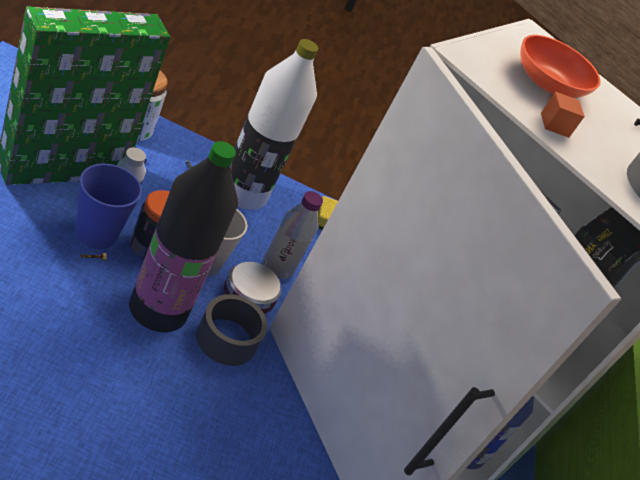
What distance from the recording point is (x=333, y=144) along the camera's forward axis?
10.148ft

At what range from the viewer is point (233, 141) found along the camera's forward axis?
2.893 metres

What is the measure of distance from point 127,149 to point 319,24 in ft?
7.736

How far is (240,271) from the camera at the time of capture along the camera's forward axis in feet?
4.493

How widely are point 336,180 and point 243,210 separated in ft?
4.768

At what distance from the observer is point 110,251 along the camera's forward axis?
4.414ft

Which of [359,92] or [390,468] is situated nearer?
[390,468]

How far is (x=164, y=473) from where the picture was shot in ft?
3.688

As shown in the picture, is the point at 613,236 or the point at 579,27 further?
the point at 579,27

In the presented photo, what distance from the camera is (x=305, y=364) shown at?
1.274 metres

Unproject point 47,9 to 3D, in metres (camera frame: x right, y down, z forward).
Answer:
(-0.368, -0.312, 1.218)

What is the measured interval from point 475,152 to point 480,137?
1.7cm

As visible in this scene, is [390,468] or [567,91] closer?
[567,91]

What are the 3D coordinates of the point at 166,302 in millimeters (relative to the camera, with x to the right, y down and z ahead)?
(-210, 86, 1232)

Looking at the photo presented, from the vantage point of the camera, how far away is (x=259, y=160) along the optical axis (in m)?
1.456

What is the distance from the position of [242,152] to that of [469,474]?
0.612 metres

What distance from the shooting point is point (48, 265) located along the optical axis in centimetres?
128.2
